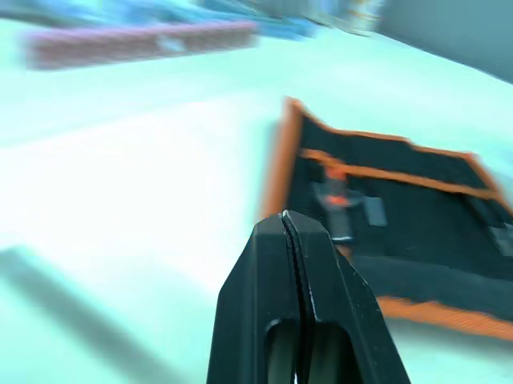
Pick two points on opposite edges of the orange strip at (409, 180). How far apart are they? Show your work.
Actual size: about 15.0 cm
Endpoints: (302, 155), (491, 199)
Apparent size = sqrt((491 - 302)^2 + (199 - 155)^2) = 194 px
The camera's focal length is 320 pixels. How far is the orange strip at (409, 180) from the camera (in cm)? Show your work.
Depth = focal length * actual size / apparent size = 320 * 15.0 / 194 = 24.7 cm
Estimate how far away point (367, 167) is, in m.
0.24
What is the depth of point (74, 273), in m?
0.14
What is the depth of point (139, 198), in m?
0.18
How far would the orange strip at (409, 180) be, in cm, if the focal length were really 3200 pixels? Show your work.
Depth = focal length * actual size / apparent size = 3200 * 15.0 / 194 = 247.4 cm
